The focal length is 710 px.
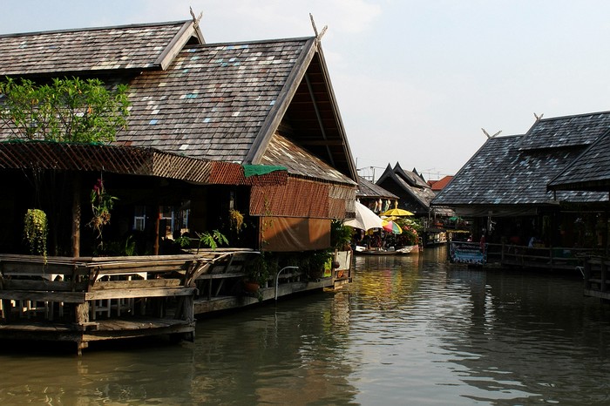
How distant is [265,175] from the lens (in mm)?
14641

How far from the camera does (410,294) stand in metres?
20.5

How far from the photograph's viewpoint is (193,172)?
41.0 feet

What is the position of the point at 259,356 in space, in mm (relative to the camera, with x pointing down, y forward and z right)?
(2418, 11211, -719)

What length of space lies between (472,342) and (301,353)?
3.36 metres

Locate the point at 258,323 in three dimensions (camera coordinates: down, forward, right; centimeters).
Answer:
(246, 1455, -95)

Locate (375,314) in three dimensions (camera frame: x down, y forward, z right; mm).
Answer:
(2558, 16422, 1615)

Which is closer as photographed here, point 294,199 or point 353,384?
point 353,384

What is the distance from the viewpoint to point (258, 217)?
53.5ft

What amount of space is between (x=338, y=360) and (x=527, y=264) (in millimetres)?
21030

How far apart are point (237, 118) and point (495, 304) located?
826 centimetres

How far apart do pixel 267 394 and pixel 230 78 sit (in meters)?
10.9

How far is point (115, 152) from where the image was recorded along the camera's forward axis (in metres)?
10.7

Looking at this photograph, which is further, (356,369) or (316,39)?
(316,39)

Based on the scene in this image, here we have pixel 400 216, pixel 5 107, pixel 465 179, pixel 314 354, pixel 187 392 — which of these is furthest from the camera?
pixel 400 216

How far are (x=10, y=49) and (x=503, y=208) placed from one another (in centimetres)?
2186

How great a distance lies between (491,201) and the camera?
33.0 metres

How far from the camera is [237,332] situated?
1339 centimetres

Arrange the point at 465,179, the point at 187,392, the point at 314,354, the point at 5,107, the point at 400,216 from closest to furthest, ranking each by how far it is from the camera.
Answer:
1. the point at 187,392
2. the point at 314,354
3. the point at 5,107
4. the point at 465,179
5. the point at 400,216

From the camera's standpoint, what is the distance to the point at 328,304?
18.1 m

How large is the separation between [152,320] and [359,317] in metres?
5.69

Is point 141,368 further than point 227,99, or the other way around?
point 227,99

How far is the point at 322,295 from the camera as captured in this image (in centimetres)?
2016
